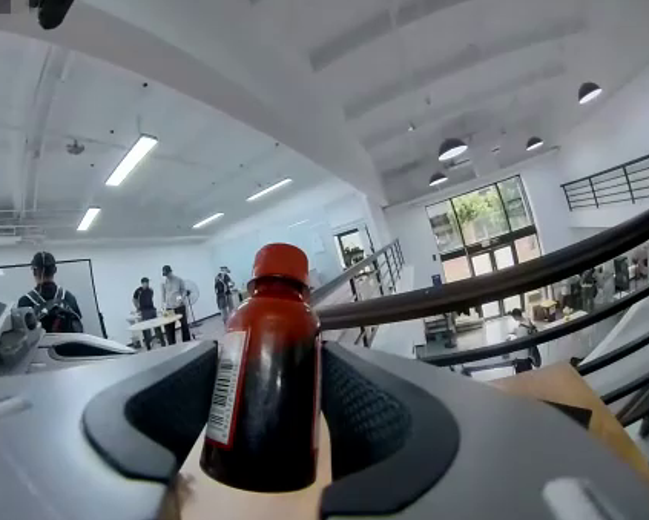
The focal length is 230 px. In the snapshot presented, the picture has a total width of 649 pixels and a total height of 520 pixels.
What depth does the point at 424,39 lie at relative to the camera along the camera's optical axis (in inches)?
98.28

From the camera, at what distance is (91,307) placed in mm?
1586

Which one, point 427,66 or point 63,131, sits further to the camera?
point 427,66

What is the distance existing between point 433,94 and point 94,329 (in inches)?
248.79

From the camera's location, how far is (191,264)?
6.267 m

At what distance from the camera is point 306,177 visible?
18.478 ft

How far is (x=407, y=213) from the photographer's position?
6.994m

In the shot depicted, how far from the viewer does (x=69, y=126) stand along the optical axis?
1566 mm

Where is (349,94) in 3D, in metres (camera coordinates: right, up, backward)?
(0.535, 2.789, -3.449)

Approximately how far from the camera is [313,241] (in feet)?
19.067

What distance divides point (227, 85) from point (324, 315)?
1220 millimetres

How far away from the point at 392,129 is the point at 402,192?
2287 mm

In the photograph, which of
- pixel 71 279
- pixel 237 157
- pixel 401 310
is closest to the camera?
pixel 401 310

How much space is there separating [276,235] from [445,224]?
4.926 meters

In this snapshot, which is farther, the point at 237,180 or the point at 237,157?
the point at 237,180

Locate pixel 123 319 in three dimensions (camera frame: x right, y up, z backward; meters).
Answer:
(-4.958, -1.693, -4.462)

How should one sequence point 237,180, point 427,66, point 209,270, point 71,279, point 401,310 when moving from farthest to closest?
point 209,270 > point 237,180 > point 427,66 > point 71,279 > point 401,310

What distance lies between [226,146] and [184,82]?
3475 mm

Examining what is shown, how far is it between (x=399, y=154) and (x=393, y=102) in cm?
231.8

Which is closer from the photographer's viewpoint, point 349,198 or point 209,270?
point 349,198

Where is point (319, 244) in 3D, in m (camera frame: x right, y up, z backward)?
(-0.108, 0.379, -5.793)

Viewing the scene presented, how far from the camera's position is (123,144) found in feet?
8.141

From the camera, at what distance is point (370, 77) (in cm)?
314.4
